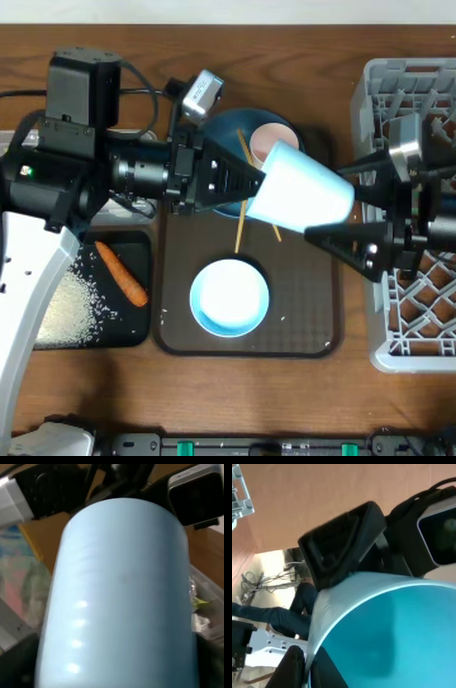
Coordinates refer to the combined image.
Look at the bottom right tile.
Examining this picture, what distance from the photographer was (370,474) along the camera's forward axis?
82.4cm

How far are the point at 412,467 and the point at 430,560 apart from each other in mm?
724

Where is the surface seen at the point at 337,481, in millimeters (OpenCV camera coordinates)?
(-25, -322, 831)

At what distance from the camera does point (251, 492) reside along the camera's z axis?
0.828 meters

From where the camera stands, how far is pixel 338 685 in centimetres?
6.3

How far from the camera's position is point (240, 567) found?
790mm

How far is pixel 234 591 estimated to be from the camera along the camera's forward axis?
72.8cm

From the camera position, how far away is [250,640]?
0.445 m

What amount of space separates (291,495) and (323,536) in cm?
73.6

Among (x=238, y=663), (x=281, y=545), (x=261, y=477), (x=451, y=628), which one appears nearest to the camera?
(x=451, y=628)

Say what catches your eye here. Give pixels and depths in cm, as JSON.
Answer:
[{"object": "light-blue cup", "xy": [421, 646], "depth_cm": 13.5}]

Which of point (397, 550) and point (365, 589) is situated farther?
point (397, 550)

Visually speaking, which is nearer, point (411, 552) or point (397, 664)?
point (397, 664)

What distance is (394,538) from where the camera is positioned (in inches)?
8.02

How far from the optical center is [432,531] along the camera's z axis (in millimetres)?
188

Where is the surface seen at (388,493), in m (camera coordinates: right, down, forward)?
(0.149, -0.281, 0.859)

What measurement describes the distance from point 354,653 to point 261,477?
0.814 meters

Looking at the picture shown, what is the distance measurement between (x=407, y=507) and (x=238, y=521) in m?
0.747
